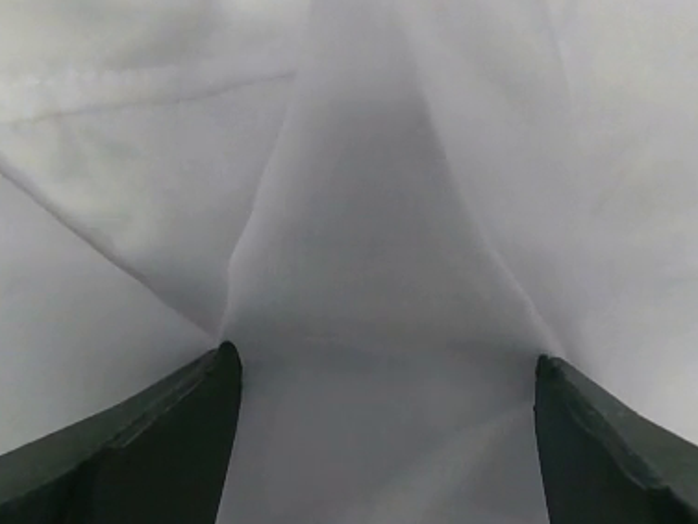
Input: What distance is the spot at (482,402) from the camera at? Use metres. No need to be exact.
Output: Approx. 0.16 m.
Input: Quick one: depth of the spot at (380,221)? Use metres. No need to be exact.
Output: Approx. 0.15 m.
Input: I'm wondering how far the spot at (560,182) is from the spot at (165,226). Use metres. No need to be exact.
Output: Approx. 0.09 m.
